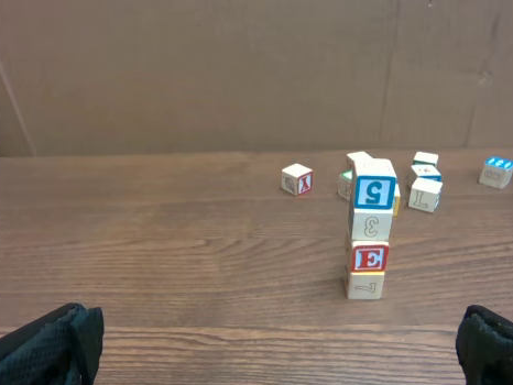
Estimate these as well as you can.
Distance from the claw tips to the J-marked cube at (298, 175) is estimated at 38.2 cm.
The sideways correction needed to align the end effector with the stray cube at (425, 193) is 19.0 cm right.
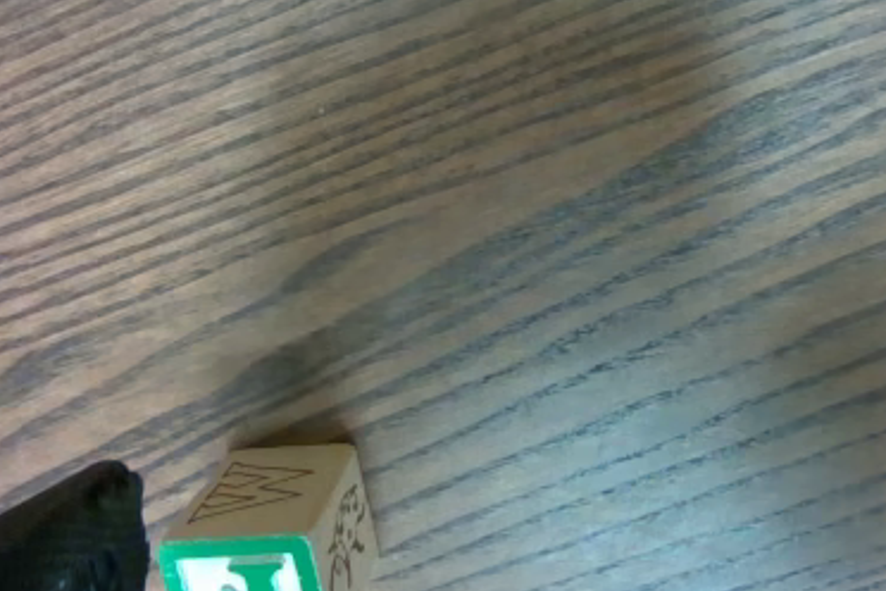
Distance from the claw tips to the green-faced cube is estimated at 7.3 cm.
